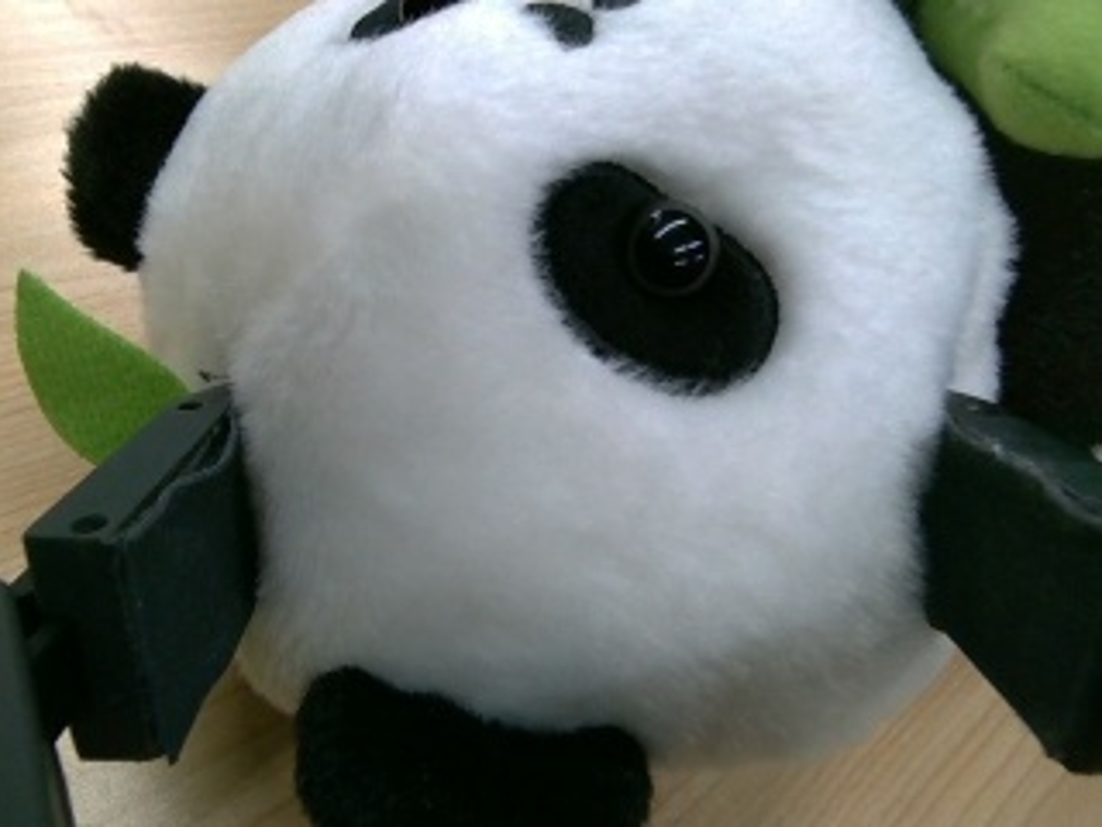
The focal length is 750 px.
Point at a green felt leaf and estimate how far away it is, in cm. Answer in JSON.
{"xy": [101, 387], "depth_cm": 11.0}
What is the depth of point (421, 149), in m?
0.070
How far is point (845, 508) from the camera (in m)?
0.072
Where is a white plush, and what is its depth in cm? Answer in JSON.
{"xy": [583, 546], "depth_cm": 6.9}
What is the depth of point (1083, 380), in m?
0.083
